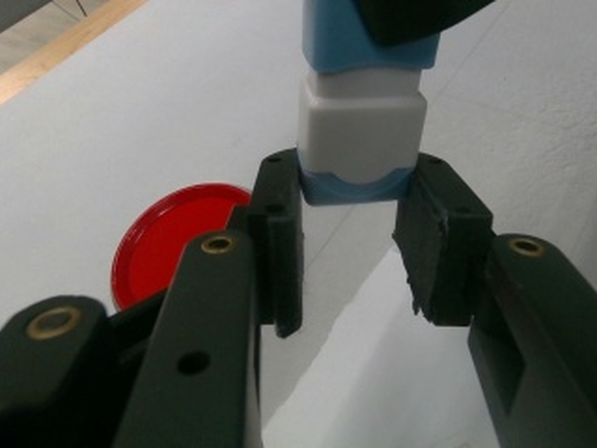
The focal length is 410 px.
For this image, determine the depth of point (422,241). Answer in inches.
Approx. 3.7 inches
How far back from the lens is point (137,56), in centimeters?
Approx. 32.4 centimeters
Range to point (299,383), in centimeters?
Approx. 15.6 centimeters
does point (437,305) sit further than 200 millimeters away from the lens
No
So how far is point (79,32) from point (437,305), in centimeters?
Approx. 45.6 centimeters
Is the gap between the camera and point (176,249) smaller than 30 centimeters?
Yes
